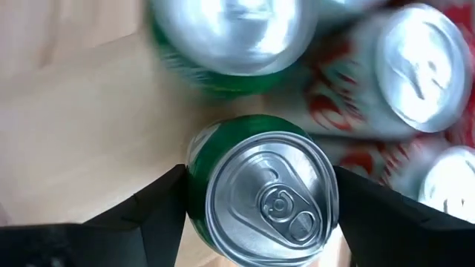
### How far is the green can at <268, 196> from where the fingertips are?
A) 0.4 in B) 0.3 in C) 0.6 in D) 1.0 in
D) 1.0 in

